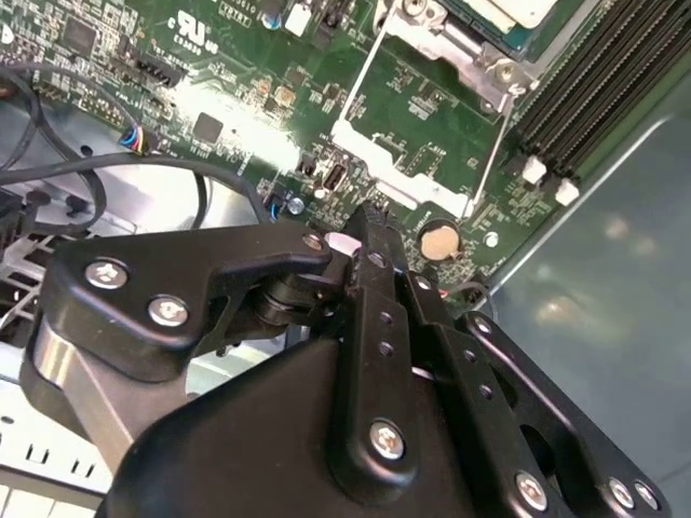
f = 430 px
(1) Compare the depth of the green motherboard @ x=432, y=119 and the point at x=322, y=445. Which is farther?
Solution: the green motherboard @ x=432, y=119
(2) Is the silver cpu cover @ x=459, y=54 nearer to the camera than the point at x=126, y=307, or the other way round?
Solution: the point at x=126, y=307
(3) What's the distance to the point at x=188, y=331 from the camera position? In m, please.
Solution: 0.068 m
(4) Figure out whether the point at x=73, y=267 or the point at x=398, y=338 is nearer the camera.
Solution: the point at x=73, y=267
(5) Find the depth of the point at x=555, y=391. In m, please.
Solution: 0.103 m
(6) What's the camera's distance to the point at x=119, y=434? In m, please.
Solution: 0.061 m
